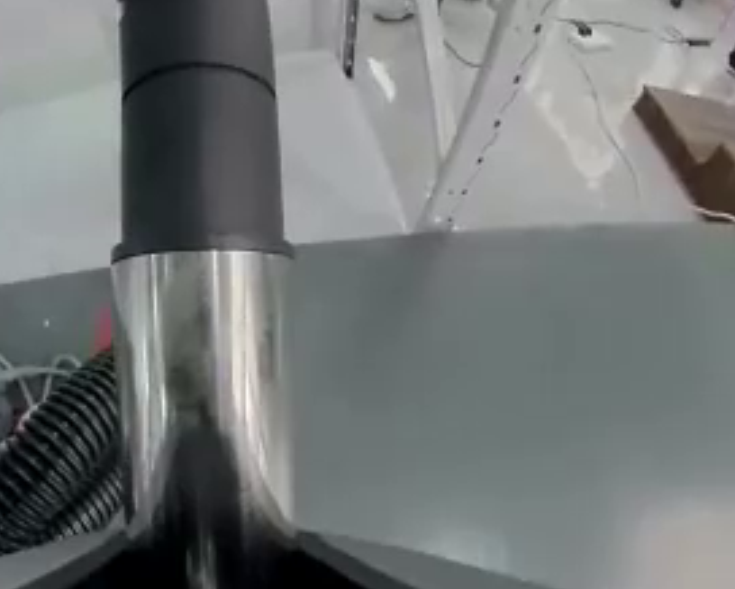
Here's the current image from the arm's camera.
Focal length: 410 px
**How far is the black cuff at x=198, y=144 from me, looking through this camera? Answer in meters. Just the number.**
0.08

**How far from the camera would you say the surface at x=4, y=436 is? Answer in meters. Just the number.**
0.29

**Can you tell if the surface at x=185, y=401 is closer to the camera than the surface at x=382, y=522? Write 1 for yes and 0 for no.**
1

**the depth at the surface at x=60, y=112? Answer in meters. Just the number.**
0.75

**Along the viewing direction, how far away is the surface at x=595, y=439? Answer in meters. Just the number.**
0.49

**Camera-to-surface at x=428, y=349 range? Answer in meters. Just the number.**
0.51

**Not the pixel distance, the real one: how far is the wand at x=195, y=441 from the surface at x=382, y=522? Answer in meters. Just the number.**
0.40

